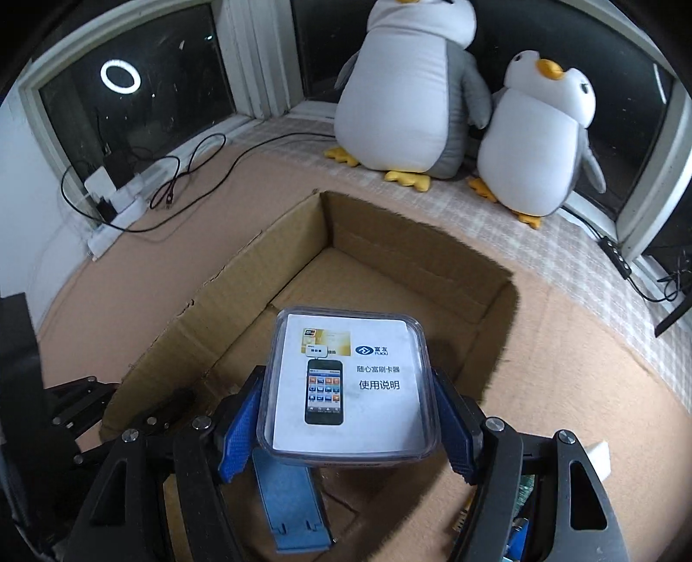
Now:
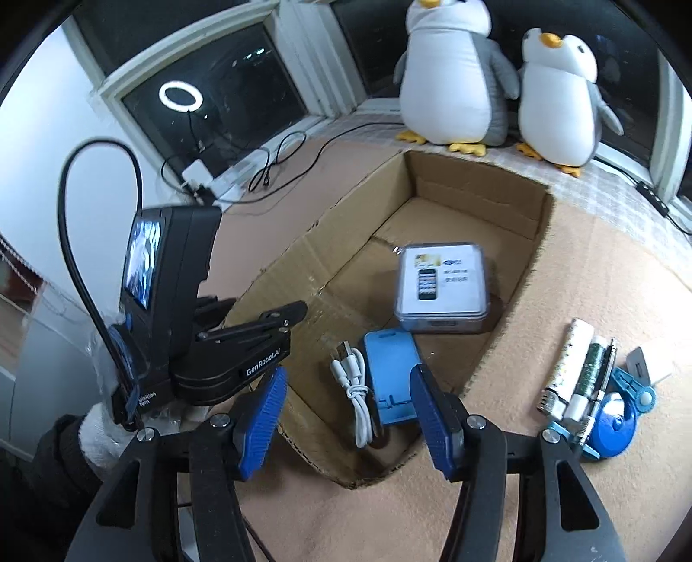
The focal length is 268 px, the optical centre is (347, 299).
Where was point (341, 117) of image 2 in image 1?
[270, 119]
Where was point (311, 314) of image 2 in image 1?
[198, 404]
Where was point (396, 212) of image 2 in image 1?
[303, 271]
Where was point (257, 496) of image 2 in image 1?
out of view
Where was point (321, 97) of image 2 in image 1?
[252, 95]
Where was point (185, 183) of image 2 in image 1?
[87, 194]
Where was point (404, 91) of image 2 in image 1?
[344, 101]
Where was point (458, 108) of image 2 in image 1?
[406, 130]
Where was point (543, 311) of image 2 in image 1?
hidden
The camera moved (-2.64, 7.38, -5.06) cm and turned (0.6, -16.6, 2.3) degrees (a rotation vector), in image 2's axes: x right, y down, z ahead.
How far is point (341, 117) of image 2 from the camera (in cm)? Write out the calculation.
Same point in image 1: (270, 119)
Lens distortion: too large to triangulate
Depth by eye ≈ 55.4 cm
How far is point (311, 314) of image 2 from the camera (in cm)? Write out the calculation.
Same point in image 1: (198, 404)
Lens distortion: too large to triangulate
Depth by eye ≈ 24.8 cm
